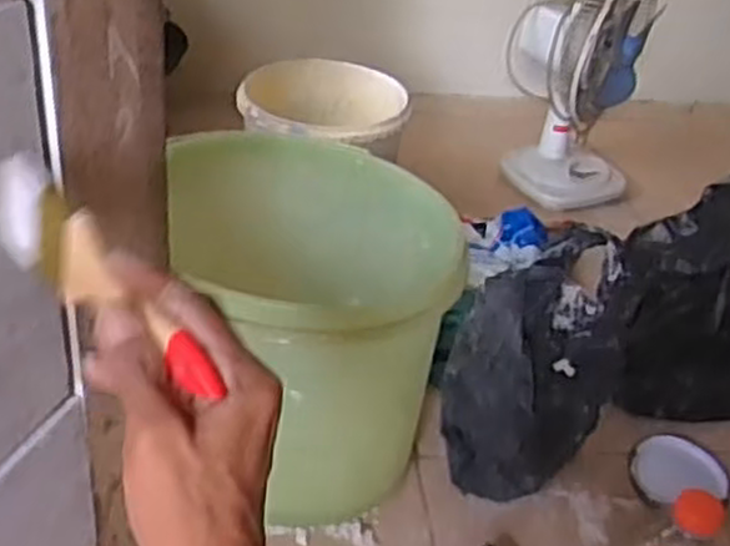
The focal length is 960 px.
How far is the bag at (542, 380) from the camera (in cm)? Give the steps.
Opposite edges: (581, 226), (486, 500)
True size ≈ 28.4 cm
Size in the image = √((581 − 486)² + (500 − 226)²) = 290 px
Distance from the camera = focal length × true size / size in the image = 960 × 28.4 / 290 = 94.0 cm
